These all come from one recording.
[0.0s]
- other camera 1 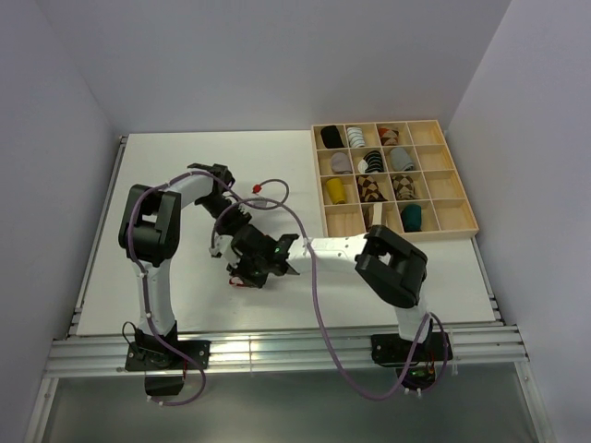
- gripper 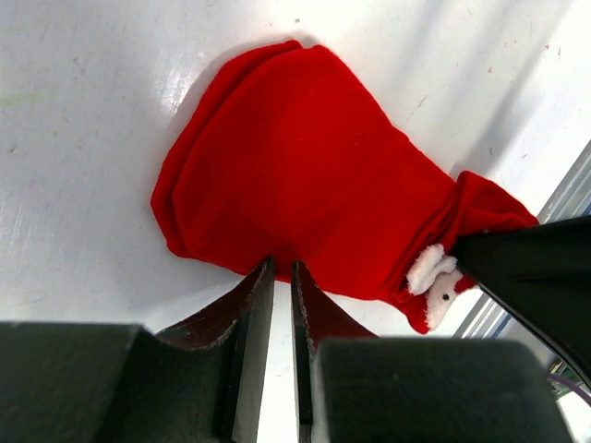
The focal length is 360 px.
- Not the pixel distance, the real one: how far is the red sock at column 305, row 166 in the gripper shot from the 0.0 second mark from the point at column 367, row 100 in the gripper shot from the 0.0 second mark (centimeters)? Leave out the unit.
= 3.3
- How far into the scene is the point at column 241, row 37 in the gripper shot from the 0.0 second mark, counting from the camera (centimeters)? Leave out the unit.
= 10.2
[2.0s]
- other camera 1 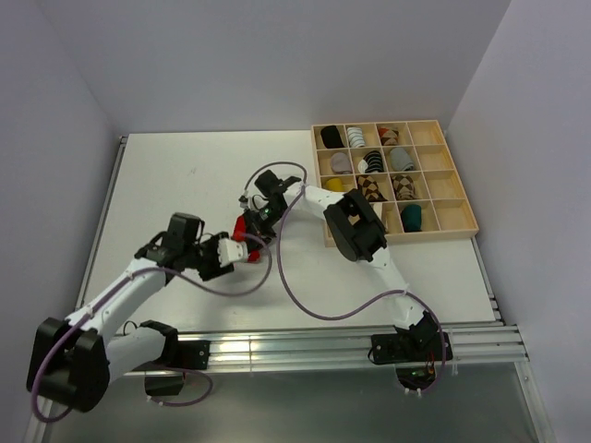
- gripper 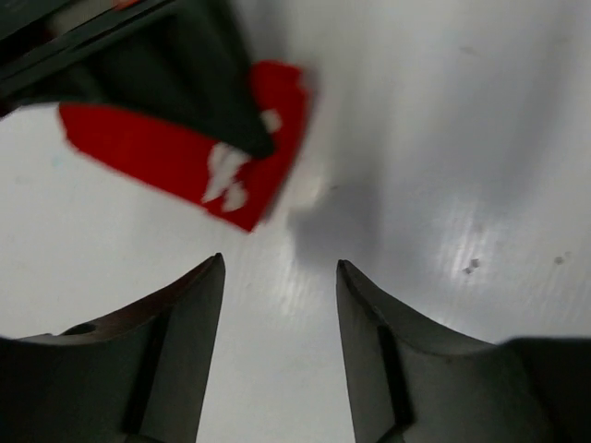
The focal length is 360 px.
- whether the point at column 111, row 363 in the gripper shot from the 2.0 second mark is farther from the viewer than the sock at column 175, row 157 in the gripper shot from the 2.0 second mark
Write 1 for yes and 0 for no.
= 0
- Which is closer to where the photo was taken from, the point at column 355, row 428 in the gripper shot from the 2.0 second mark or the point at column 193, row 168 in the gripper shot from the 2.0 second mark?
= point at column 355, row 428 in the gripper shot from the 2.0 second mark
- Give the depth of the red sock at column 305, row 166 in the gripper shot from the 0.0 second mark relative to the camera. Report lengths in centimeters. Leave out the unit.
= 13.1
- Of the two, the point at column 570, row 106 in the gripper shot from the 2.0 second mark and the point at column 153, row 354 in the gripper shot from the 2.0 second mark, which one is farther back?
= point at column 570, row 106 in the gripper shot from the 2.0 second mark
